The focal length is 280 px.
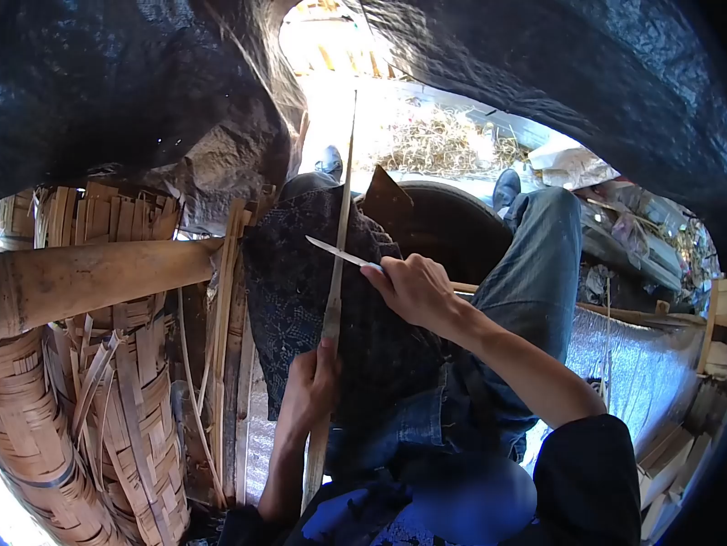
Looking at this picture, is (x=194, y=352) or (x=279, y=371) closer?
(x=279, y=371)

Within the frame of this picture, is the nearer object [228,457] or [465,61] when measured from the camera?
[465,61]

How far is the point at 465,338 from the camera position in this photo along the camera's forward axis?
1.015ft

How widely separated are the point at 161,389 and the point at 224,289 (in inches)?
10.54

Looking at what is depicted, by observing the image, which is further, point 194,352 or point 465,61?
point 194,352

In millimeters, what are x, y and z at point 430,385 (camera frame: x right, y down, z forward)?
(91, 149, 343)

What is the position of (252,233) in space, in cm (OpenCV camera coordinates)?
(-16.9, -6.0, 40.1)

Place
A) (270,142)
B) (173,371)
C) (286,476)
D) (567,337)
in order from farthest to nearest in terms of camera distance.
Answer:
1. (173,371)
2. (270,142)
3. (567,337)
4. (286,476)

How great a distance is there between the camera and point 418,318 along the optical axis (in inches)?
13.32

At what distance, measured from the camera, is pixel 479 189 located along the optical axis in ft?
3.090

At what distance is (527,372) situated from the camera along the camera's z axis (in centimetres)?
27.7

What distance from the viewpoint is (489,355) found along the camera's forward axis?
29.7cm

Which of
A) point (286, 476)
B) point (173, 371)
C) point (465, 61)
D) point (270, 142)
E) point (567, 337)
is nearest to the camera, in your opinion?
point (286, 476)

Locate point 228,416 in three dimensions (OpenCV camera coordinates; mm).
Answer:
(-295, 332, 518)

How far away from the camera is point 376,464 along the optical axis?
0.289 metres

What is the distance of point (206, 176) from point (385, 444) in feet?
2.381

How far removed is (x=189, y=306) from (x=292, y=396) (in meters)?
0.422

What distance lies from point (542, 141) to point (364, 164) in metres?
0.774

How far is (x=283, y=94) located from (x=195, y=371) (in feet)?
2.271

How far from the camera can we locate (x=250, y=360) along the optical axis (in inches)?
19.84

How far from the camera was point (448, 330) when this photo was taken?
32.0cm

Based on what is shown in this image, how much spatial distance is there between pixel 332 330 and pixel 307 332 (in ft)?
0.119

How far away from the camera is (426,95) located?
91.9cm
